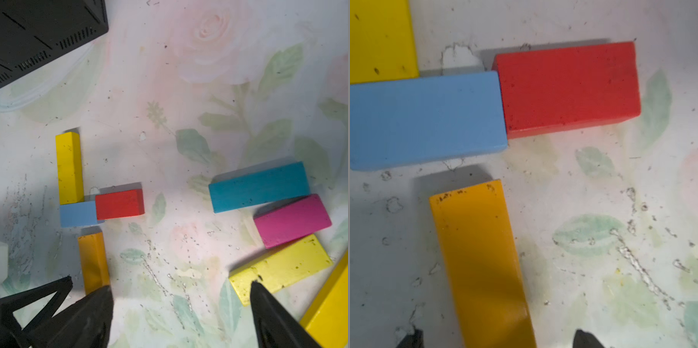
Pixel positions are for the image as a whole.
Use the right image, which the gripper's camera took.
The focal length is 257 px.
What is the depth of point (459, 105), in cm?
9.6
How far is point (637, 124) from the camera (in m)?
0.122
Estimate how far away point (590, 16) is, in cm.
11.6
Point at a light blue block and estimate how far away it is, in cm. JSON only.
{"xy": [421, 119], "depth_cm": 9.4}
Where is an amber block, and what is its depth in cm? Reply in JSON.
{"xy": [485, 284], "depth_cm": 9.5}
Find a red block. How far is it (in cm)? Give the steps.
Position in the image: (569, 87)
Endpoints: (502, 97), (638, 80)
Size in pixels = sqrt((638 - 502)**2 + (97 - 80)**2) = 137 px
True size ~ 5.7 cm
Distance from the camera = focal length * true size / size in pixels = 257 * 5.7 / 137 = 10.7 cm
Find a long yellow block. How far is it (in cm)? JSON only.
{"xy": [366, 14], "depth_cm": 9.0}
